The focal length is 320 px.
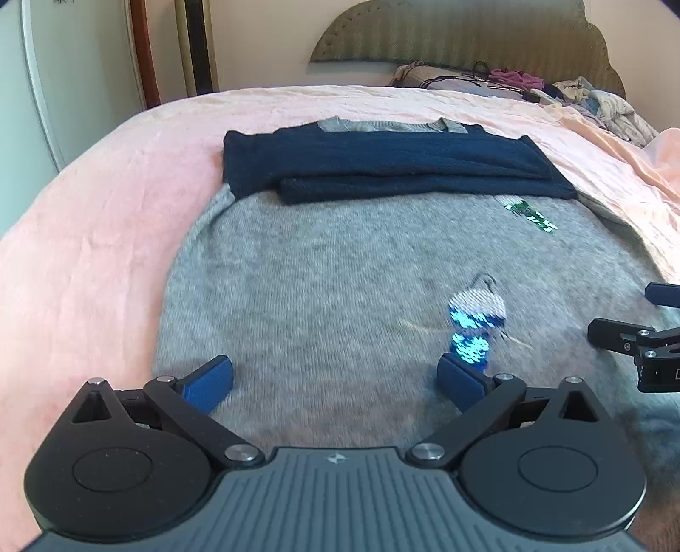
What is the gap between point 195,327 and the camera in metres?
0.16

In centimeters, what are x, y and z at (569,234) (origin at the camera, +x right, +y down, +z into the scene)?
(20.6, -4.3, 22.4)

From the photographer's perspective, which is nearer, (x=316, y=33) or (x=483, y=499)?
(x=483, y=499)

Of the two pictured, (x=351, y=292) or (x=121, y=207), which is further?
(x=121, y=207)

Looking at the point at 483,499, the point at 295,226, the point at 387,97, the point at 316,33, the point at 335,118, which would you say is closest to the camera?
the point at 483,499

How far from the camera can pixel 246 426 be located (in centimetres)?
12.2

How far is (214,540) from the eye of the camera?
0.115 ft

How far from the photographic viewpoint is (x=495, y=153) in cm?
30.7

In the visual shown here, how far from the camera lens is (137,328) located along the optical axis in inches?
6.28

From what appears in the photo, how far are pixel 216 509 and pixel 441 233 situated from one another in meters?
0.21

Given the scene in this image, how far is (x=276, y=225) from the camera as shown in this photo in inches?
8.79

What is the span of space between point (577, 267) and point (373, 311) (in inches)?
6.67

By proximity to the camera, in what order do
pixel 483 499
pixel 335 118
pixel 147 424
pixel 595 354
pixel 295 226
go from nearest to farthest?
pixel 483 499, pixel 147 424, pixel 595 354, pixel 295 226, pixel 335 118

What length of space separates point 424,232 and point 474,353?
0.10m

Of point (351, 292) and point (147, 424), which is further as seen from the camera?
point (351, 292)

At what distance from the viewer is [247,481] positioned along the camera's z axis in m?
0.05

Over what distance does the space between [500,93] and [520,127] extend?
638 millimetres

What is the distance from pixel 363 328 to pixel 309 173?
153 millimetres

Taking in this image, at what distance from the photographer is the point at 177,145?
1.192ft

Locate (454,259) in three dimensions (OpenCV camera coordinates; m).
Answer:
(0.077, -0.015, 0.198)

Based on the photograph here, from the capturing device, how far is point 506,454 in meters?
0.05

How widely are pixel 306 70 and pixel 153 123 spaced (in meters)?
0.96

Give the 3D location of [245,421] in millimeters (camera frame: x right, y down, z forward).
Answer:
(-39, 59, 124)
